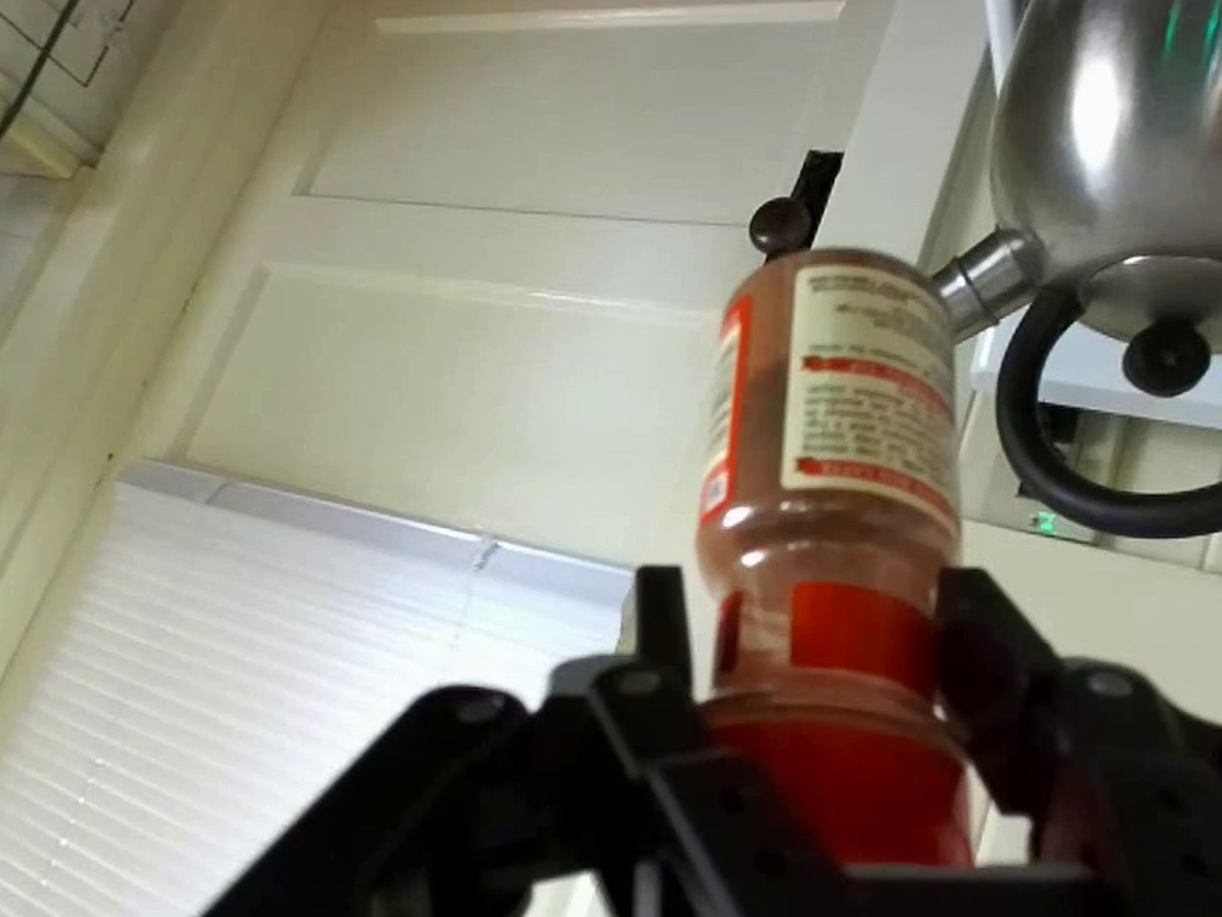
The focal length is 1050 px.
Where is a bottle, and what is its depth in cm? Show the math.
Pixel: (825, 540)
Edge pixels: (699, 565), (955, 556)
Apparent size = √((955 - 699)² + (565 - 556)²) = 256 px
True size ≈ 3.9 cm
Distance from the camera = focal length × true size / apparent size = 1050 × 3.9 / 256 = 16.0 cm
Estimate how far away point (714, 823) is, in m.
0.09
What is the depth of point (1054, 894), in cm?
9.4
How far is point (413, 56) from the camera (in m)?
1.38
